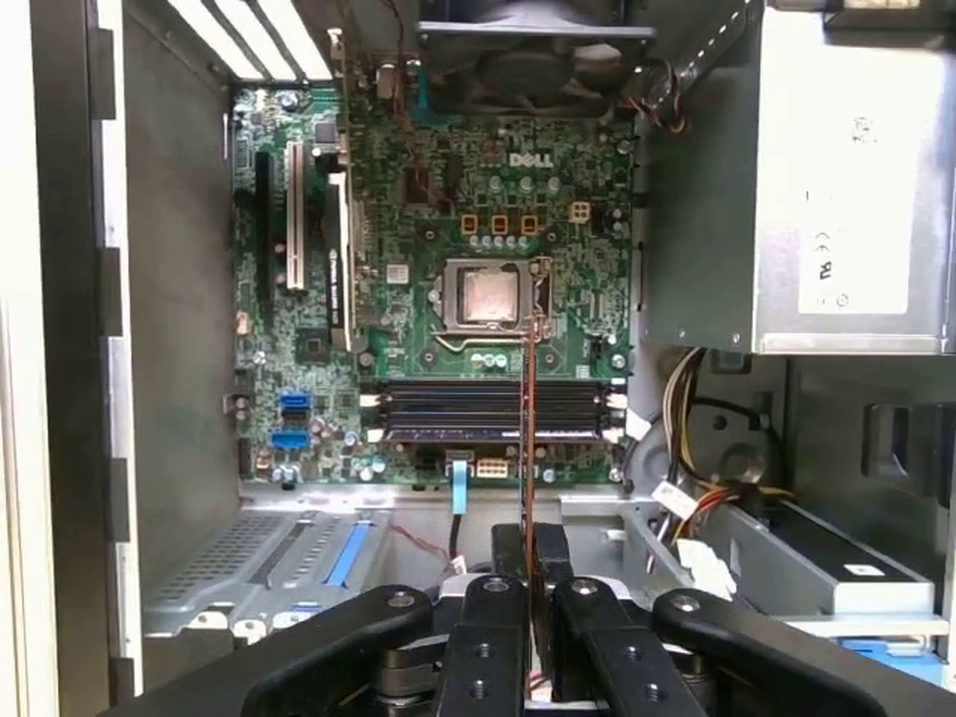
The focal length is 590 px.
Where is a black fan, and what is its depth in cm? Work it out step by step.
Location: (542, 59)
Edge pixels: (421, 58), (641, 58)
Apparent span = 641 - 421 = 220 px
Real span: about 9.0 cm
Distance = focal length * real span / apparent span = 590 * 9.0 / 220 = 24.1 cm
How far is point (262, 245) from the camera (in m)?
0.356
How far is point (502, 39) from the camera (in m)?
0.227
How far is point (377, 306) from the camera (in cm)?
36.3
